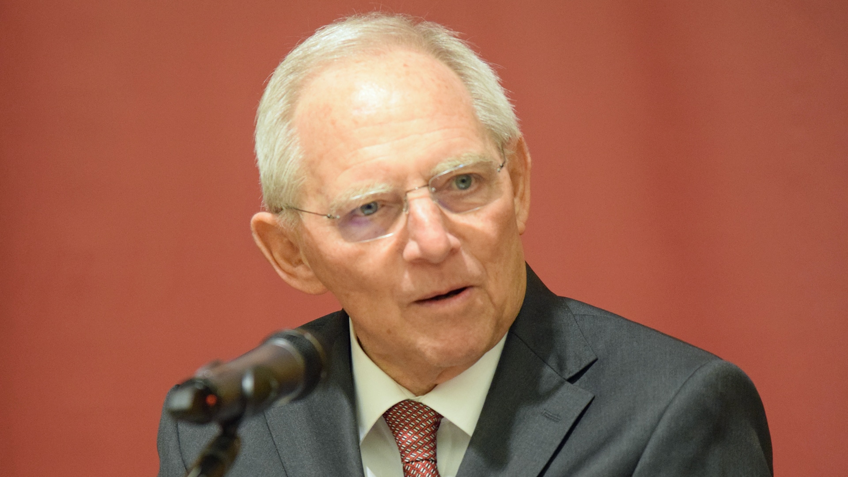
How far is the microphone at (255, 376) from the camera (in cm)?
320.0
